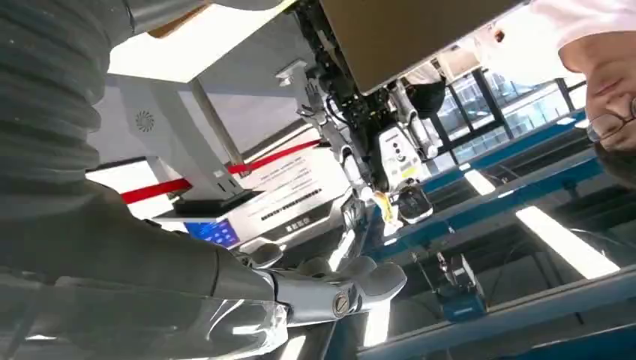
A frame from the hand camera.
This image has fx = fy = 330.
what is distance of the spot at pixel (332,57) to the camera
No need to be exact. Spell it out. two hundred nine centimetres
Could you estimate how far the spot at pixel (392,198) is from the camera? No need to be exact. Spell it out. two hundred twenty-four centimetres
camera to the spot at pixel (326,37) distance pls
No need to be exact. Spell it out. two hundred eight centimetres
